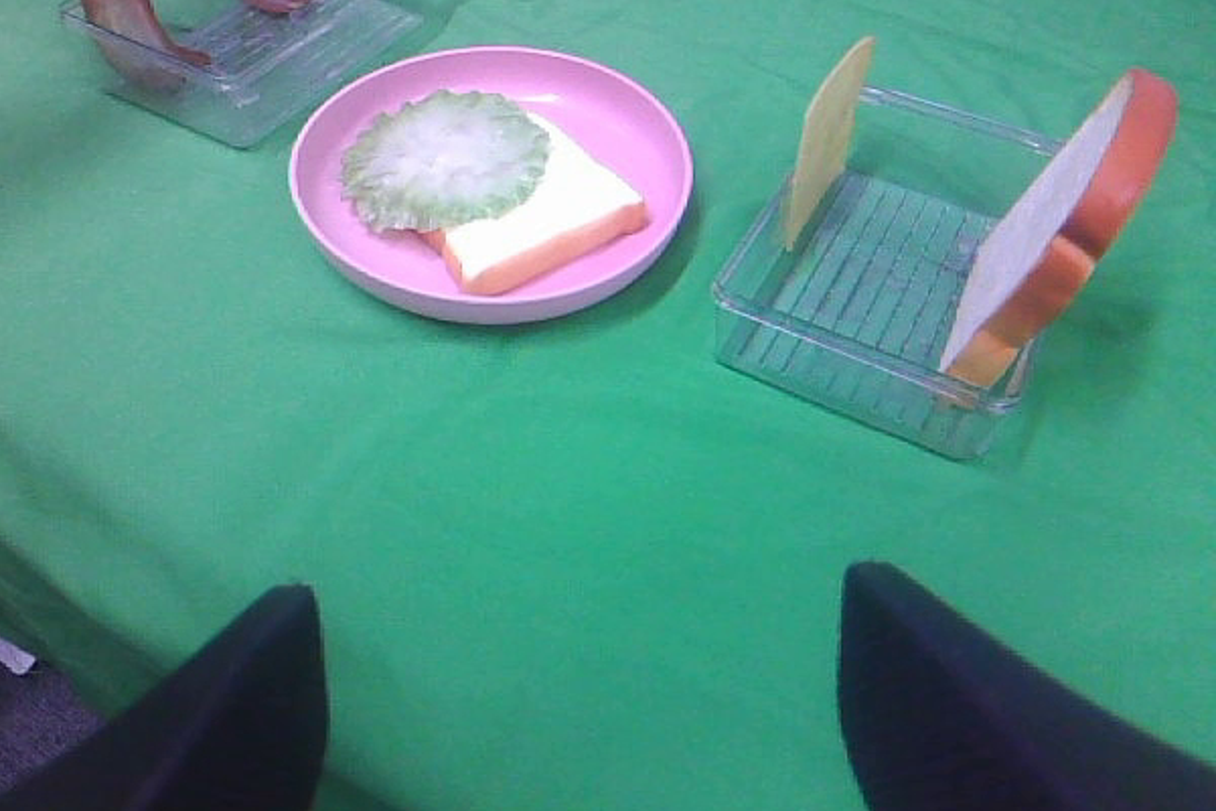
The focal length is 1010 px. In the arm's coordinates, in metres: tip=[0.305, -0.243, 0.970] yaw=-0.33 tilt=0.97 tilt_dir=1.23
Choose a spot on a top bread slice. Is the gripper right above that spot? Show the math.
Top bread slice: pixel (582, 205)
Going straight down, the gripper lands: below the image
Gap right in the image ≈ 0.020 m
Gap up in the image ≈ 0.320 m
Image right, in the arm's axes = (cos(yaw), sin(yaw)) = (cos(-0.33), sin(-0.33)) = (0.946, -0.324)
Image up, in the arm's axes = (-sin(yaw), cos(yaw)) = (0.324, 0.946)
Move = gap right × image right + gap up × image up = 0.020 × (0.946, -0.324) + 0.320 × (0.324, 0.946) = (0.123, 0.296) m
New position = tip + move = (0.305, -0.243) + (0.123, 0.296) = (0.428, 0.053) m
Length of the move = √(0.123² + 0.296²) = 0.321 m
Lined up (within 0.02 m)? 0.321 ≥ 0.02, so no
